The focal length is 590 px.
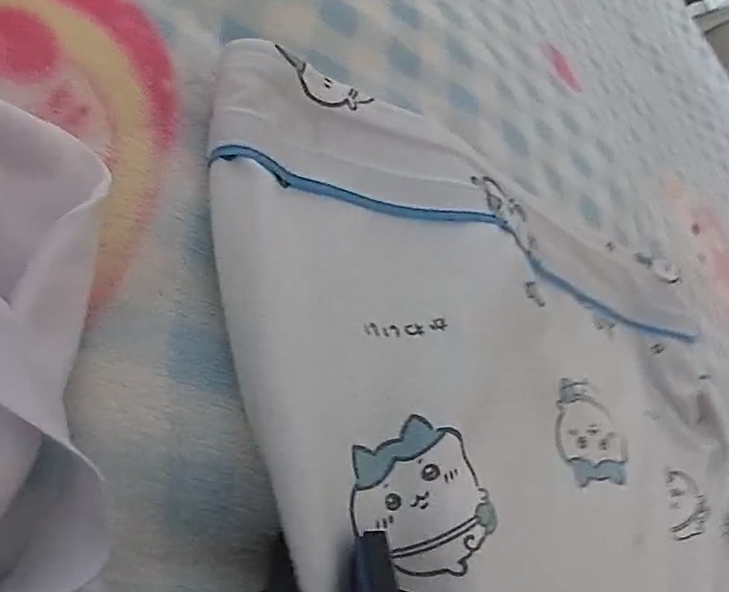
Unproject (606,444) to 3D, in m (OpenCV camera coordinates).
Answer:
(0.088, 0.050, 0.196)

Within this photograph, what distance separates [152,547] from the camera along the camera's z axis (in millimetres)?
87

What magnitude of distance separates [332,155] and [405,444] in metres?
0.08

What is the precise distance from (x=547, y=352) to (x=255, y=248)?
0.11 meters

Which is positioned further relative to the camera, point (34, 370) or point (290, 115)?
point (290, 115)

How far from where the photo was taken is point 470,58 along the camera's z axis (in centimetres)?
25.4

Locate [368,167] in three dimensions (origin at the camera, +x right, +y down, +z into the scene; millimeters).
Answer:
(1, -36, 164)

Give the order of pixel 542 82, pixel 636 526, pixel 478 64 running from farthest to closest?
pixel 542 82
pixel 478 64
pixel 636 526

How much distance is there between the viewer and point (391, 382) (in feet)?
0.45

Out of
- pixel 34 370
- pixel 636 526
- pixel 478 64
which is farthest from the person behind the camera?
pixel 478 64

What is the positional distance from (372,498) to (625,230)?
9.85 inches

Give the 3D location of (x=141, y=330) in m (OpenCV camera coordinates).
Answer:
(-0.041, 0.006, 0.104)

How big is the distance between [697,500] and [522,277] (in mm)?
154

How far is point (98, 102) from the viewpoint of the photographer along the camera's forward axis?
0.12 m

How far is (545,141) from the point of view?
275 mm

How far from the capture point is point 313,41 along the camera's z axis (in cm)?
18.3

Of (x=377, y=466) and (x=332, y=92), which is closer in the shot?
(x=377, y=466)

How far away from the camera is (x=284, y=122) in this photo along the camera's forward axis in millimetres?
150

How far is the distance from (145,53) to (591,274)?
191 millimetres

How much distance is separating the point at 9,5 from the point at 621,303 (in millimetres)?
253

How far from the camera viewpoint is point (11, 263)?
87 mm

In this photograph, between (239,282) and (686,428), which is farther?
(686,428)

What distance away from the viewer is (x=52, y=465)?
3.25 inches
